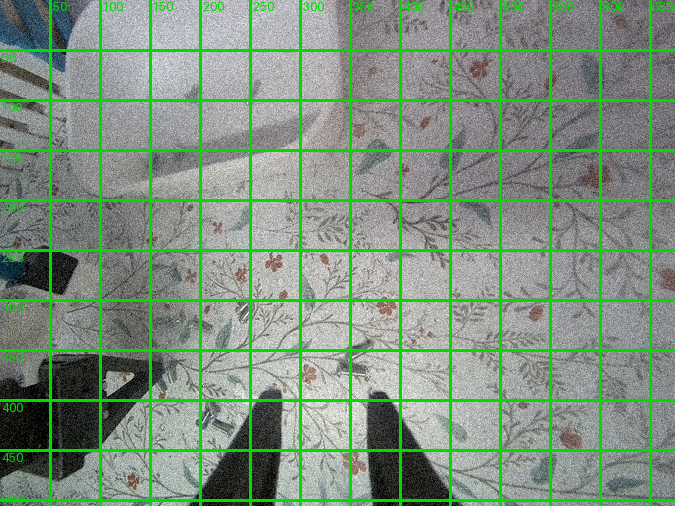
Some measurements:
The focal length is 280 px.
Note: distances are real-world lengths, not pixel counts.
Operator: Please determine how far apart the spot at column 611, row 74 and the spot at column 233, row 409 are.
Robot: 38.4 cm
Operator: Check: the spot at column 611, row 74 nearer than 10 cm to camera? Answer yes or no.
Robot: no
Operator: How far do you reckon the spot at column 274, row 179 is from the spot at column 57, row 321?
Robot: 20.3 cm
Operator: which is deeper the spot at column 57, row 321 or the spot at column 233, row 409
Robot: the spot at column 233, row 409
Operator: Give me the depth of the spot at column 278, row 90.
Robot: 25.5 cm
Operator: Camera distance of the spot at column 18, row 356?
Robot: 19.1 cm
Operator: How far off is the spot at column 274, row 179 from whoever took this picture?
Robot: 25.9 cm
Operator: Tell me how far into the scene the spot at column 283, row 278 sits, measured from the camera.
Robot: 25.5 cm
